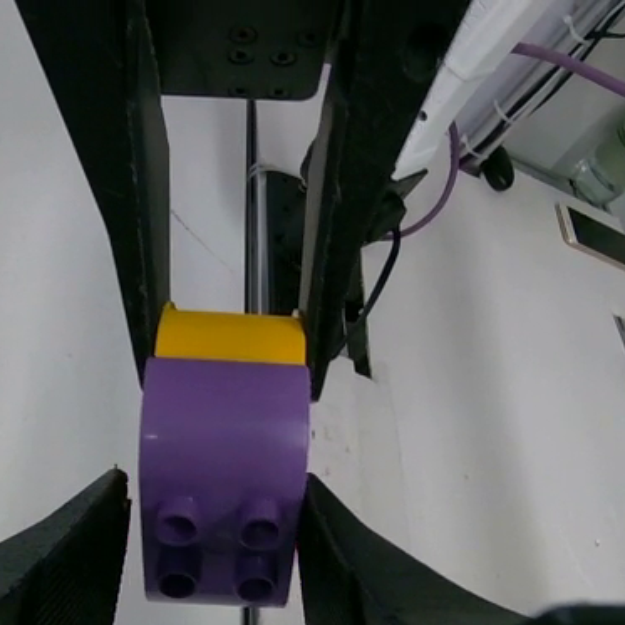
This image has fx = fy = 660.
(1) How far apart are the jaw tips and the orange-yellow brick at <228, 337>, in centimeters? Number only.
Solution: 3.4
(2) fingertips—the purple brick at <223, 486> distance, in centimeters? Number only.
Solution: 2.6
